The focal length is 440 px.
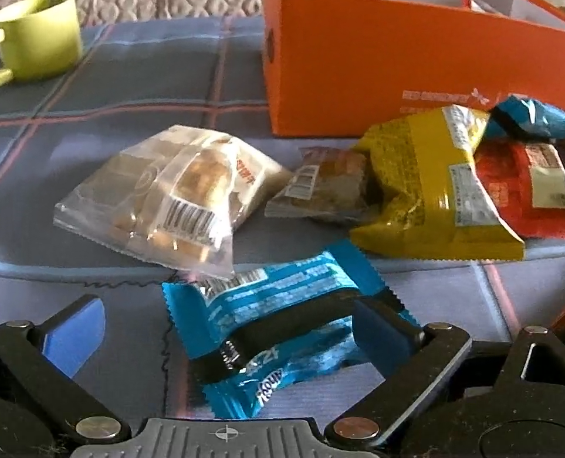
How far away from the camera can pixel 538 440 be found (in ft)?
0.18

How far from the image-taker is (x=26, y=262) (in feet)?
0.68

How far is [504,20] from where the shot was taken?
24.5 cm

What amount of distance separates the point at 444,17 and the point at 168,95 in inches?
8.94

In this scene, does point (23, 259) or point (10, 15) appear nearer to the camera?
point (23, 259)

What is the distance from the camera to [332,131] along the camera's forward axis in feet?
0.98

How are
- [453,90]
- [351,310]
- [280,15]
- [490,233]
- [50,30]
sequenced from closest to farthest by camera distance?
[351,310], [490,233], [280,15], [453,90], [50,30]

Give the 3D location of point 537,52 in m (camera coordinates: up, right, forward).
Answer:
(0.123, 0.191, 0.262)

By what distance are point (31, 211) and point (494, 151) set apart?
0.30 metres

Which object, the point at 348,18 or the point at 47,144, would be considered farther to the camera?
the point at 47,144

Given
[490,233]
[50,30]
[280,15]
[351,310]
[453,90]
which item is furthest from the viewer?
[50,30]

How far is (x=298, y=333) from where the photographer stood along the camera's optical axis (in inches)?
6.39

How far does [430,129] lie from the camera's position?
227mm

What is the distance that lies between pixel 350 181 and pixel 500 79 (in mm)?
158

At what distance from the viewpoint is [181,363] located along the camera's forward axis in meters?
0.17

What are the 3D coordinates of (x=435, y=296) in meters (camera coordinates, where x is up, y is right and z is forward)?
(-0.034, 0.077, 0.210)

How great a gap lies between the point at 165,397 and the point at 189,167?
0.11m

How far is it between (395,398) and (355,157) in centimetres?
18.5

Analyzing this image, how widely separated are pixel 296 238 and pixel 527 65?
0.22m

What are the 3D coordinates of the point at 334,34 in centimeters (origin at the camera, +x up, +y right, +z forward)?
(11.8, 3.4, 24.9)

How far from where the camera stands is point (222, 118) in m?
0.32

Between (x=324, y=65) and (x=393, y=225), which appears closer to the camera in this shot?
(x=393, y=225)

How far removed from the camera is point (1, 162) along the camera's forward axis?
0.27 meters
